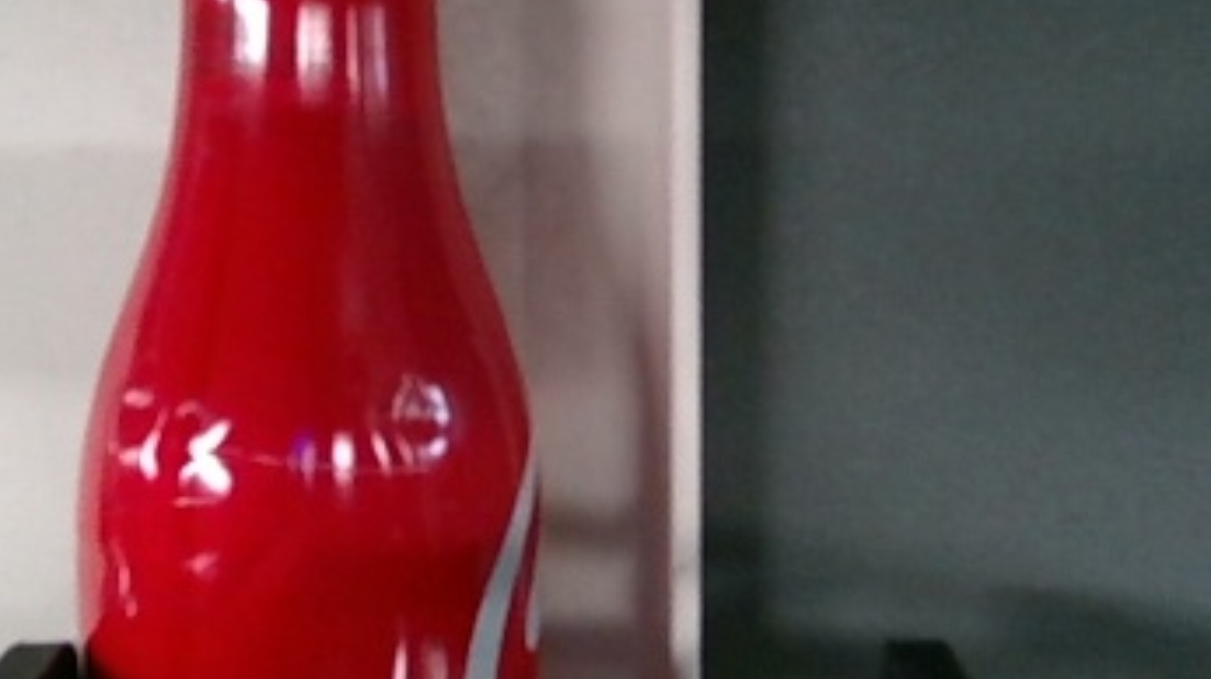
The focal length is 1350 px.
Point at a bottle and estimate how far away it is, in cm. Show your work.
Pixel: (309, 491)
Endpoints: (96, 399), (526, 399)
Apparent span = 526 - 96 = 430 px
True span: about 4.4 cm
Depth = focal length * true span / apparent span = 1350 * 4.4 / 430 = 13.8 cm
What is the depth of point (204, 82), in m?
0.137
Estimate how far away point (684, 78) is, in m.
0.167
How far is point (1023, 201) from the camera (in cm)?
16.4
